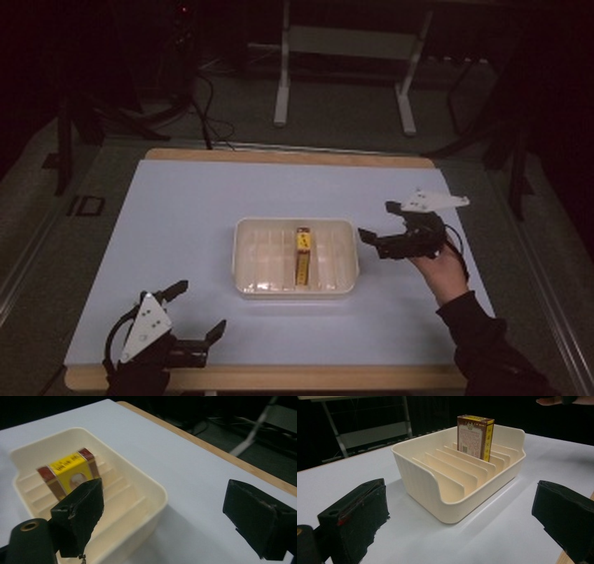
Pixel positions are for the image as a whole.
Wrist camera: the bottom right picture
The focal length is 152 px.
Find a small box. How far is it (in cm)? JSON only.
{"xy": [475, 437], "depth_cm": 27.0}
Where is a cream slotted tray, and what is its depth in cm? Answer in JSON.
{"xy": [444, 504], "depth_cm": 19.0}
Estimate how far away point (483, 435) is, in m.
0.258
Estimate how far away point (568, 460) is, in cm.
38.6
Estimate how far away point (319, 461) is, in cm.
132.8
